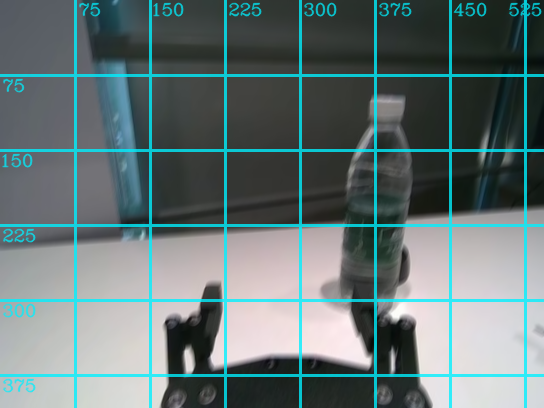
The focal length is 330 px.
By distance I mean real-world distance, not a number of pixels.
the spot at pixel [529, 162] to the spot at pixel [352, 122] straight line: 59.7 cm
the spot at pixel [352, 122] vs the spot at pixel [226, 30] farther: The spot at pixel [352, 122]
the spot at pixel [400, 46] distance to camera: 81.3 cm
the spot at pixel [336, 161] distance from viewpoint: 108.2 cm
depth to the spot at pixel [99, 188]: 53.6 cm
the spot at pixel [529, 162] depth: 107.0 cm
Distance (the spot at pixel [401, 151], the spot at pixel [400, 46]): 64.3 cm
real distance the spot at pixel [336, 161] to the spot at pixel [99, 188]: 74.3 cm
